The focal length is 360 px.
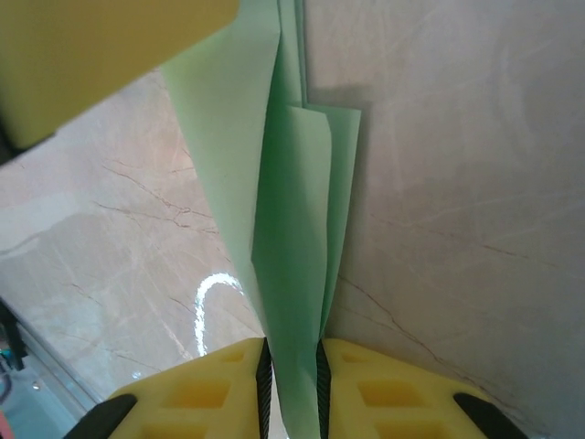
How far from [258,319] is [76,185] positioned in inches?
4.07

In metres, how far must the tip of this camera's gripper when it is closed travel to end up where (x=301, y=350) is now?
0.003

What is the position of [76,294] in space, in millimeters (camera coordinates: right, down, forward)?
(-119, 42, 201)

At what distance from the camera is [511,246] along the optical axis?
0.061 m

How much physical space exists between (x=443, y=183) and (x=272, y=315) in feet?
0.181

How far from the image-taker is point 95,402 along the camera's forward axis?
0.258 metres

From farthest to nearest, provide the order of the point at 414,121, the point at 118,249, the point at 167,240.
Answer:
the point at 118,249 → the point at 167,240 → the point at 414,121

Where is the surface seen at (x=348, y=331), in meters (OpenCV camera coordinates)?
(0.015, 0.027, 0.089)

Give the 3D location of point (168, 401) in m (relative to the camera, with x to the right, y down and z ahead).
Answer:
(-0.021, 0.032, 0.063)

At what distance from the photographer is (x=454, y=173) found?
0.204ft

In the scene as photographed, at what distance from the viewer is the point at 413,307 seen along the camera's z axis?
7.6 centimetres

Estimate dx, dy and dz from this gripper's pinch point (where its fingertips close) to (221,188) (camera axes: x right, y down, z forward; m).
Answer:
(-0.019, -0.044, 0.003)

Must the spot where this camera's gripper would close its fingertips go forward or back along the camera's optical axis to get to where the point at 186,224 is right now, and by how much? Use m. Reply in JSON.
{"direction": "forward", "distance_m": 0.022}

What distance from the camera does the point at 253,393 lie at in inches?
2.51

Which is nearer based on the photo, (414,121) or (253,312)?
(414,121)

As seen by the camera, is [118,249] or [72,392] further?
[72,392]

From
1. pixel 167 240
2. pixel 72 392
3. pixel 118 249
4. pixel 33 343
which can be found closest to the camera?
pixel 167 240

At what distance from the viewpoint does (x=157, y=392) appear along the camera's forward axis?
6.3 centimetres

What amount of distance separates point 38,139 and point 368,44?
53 mm

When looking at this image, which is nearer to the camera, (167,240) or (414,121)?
(414,121)

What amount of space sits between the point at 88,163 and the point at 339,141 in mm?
112

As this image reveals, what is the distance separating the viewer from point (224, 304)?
0.117 m

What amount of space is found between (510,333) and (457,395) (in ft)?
0.052

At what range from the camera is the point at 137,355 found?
0.177m

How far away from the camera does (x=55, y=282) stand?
8.49 inches

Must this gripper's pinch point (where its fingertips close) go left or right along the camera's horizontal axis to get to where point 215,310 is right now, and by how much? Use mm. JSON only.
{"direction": "left", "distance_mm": 26}
